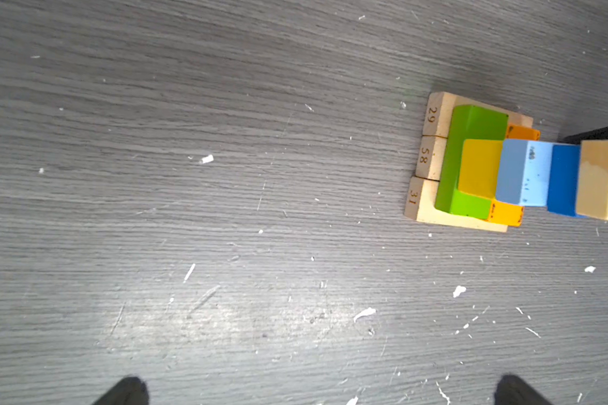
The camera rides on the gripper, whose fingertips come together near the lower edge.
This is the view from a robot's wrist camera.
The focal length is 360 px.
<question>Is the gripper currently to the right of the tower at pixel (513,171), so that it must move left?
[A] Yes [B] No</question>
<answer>B</answer>
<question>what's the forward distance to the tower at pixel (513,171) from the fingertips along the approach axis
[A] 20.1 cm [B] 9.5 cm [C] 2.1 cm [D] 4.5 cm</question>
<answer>B</answer>
